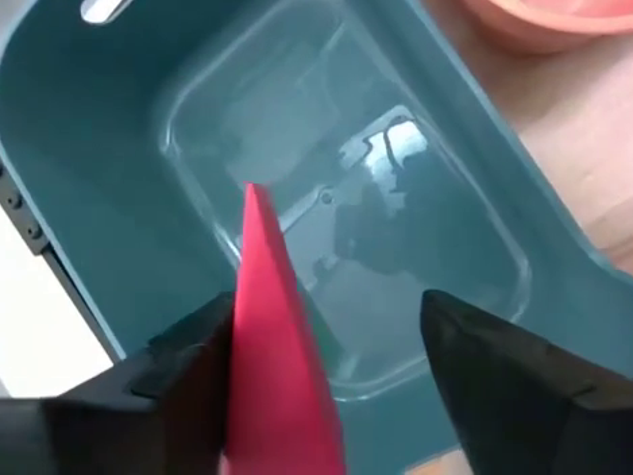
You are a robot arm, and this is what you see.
In this photo, the way the teal tray @ x=58, y=151 must go, left or right, to reach the red block @ x=261, y=300 is right.
The vertical direction in the image that takes the gripper toward the red block @ x=261, y=300 is up.
the depth move for the red block @ x=261, y=300 to reach the teal tray @ x=58, y=151, relative to the camera, is farther
Vertical direction in the photo, the red block @ x=261, y=300 to the teal tray @ x=58, y=151: up.
